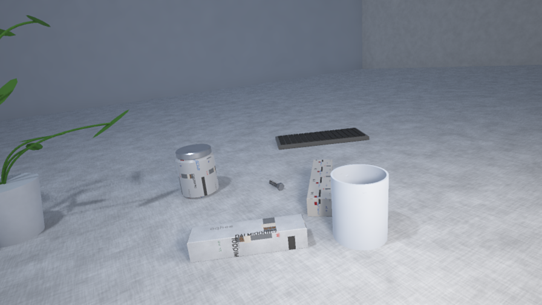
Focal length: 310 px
Find the real distance, not the image one, between the jar @ (196, 170) and the keyboard @ (320, 138). [inches] 19.3
Report the depth difference of the box @ (320, 189) with respect to the mug @ (360, 206). [inches] 6.0
what depth is the keyboard @ (320, 138) at
[inches] 40.4
what's the real distance point (12, 125) to the mug @ (360, 206)
[inches] 104.4
How far is the jar @ (196, 170) from where the picture was taken? [inches] 26.5
